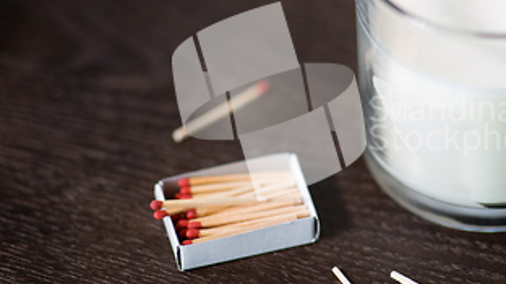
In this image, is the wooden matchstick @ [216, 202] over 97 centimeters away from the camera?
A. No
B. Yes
A.

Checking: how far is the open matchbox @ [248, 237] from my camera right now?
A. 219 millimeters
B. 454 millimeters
B.

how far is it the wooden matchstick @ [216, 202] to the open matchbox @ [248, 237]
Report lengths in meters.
0.016 meters

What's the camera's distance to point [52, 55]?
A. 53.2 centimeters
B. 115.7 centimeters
A.

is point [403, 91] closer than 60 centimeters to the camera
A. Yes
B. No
A.

